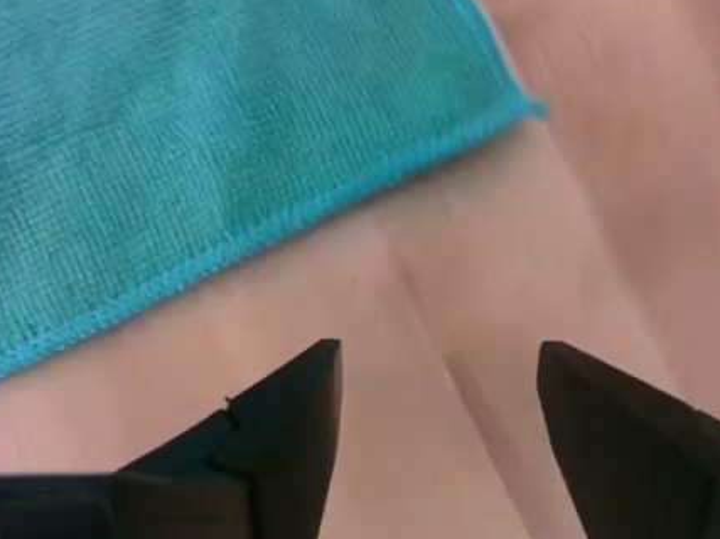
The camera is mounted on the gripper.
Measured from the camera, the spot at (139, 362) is 12 cm away.
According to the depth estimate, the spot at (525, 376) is 12 cm from the camera.
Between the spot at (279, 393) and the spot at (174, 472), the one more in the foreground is the spot at (174, 472).
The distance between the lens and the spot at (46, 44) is 12 cm.
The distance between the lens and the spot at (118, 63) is 12 cm.
